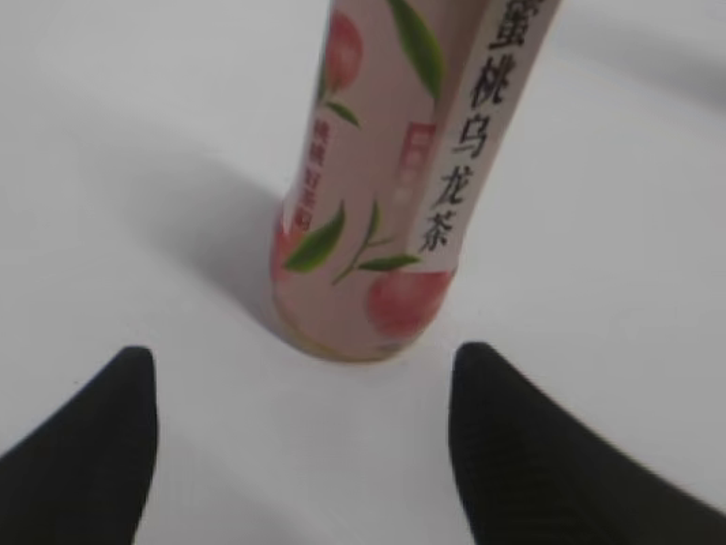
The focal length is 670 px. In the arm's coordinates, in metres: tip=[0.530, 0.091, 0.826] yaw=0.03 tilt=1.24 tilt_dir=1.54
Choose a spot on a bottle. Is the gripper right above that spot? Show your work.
Bottle: at (435, 124)
Where the gripper would land: below the image
Gap right in the image ≈ 0.031 m
Gap up in the image ≈ 0.074 m
Image right, in the arm's axes = (cos(yaw), sin(yaw)) = (cos(0.03), sin(0.03)) = (1.000, 0.030)
Image up, in the arm's axes = (-sin(yaw), cos(yaw)) = (-0.030, 1.000)
Move = gap right × image right + gap up × image up = 0.031 × (1.000, 0.030) + 0.074 × (-0.030, 1.000) = (0.029, 0.075) m
Target = tip + move = (0.530, 0.091) + (0.029, 0.075) = (0.559, 0.166) m
Length of the move = √(0.029² + 0.075²) = 0.080 m
Lined up (within 0.02 m)? 0.080 ≥ 0.02, so no
